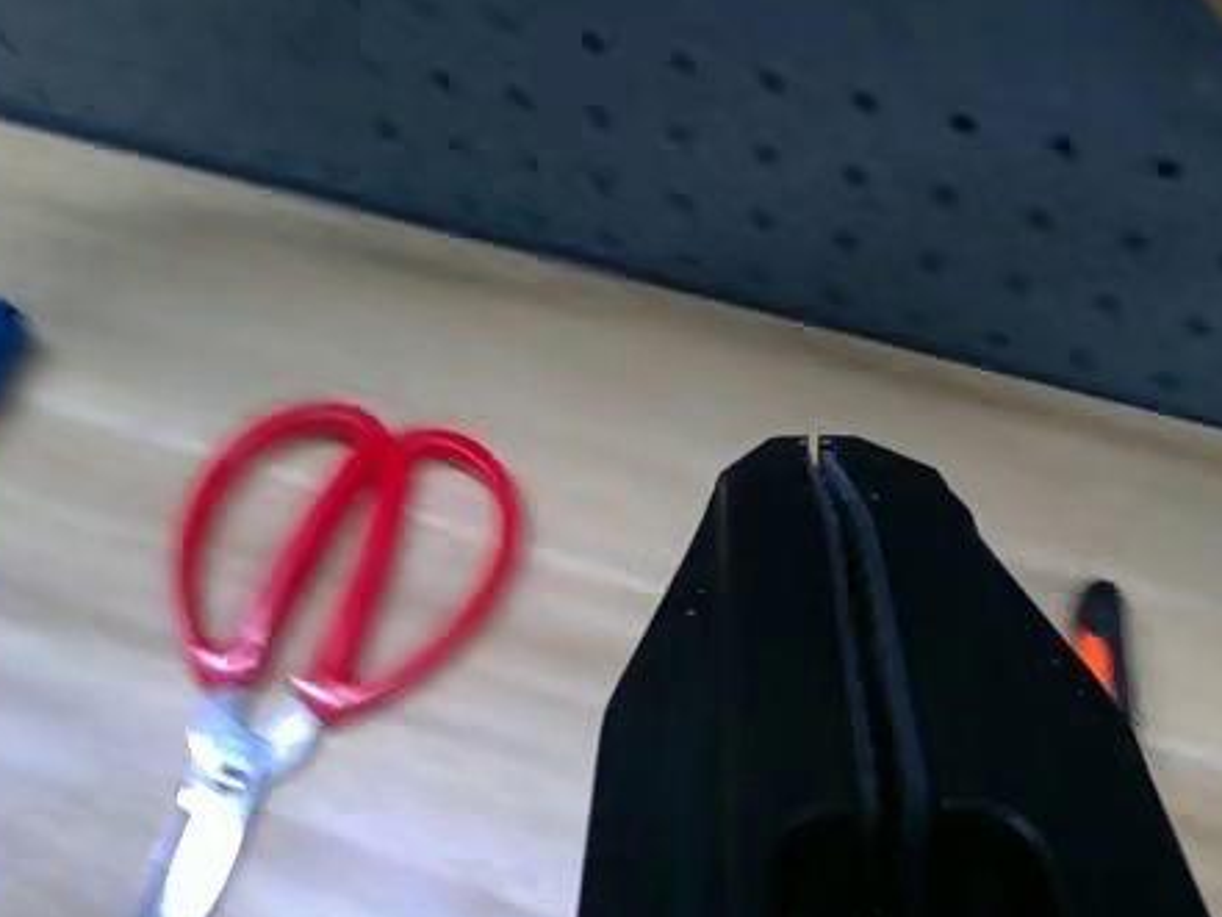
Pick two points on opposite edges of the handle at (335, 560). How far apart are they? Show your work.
True size ≈ 8.9 cm
Opposite edges: (187, 514), (492, 609)
Size in the image = sqrt((492 - 187)^2 + (609 - 514)^2) = 319 px
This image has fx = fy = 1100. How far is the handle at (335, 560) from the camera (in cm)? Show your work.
Depth = focal length * true size / size in the image = 1100 * 8.9 / 319 = 30.7 cm
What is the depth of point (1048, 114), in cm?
25.0
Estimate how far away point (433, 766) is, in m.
0.263
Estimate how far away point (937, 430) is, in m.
0.319
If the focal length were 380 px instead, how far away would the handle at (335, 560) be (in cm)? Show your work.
Depth = focal length * true size / size in the image = 380 * 8.9 / 319 = 10.6 cm
